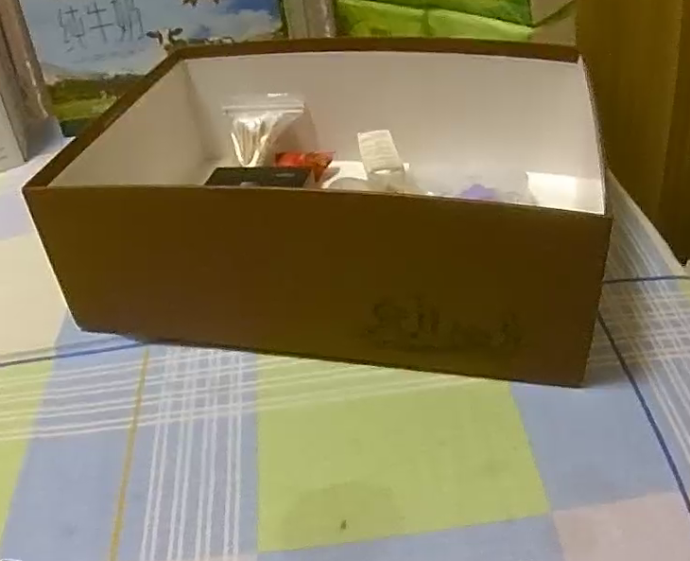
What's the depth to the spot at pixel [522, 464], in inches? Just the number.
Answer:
14.0
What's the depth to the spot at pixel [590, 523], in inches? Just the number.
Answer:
12.7
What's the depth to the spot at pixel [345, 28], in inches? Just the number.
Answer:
32.3
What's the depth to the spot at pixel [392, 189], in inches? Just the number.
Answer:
20.0
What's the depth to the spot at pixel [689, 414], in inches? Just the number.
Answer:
14.6
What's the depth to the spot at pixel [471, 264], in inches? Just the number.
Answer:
14.2
